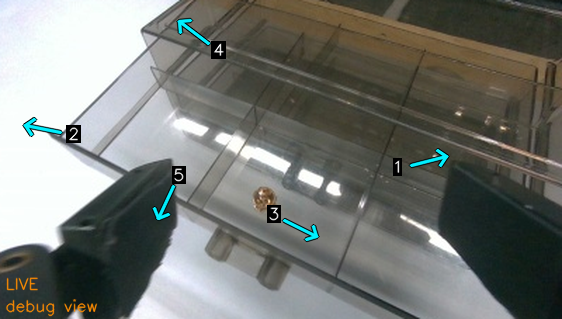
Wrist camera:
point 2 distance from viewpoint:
10.8 in
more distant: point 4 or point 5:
Point 4
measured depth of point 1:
5.7 in
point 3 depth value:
8.6 in
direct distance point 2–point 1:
13.4 in
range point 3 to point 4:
6.6 in
